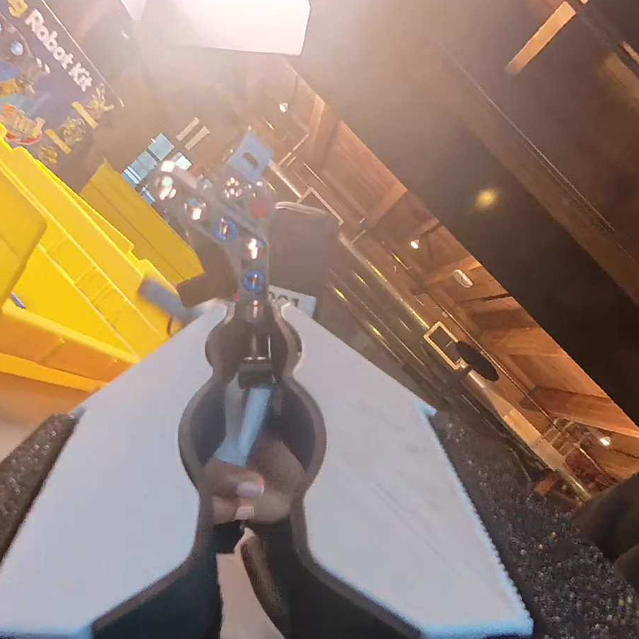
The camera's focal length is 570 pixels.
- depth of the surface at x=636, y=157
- 381.2 cm
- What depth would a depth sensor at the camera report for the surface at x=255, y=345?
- 12.7 cm
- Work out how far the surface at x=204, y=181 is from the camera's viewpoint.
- 12.7 cm
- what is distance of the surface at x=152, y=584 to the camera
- 6.4 cm
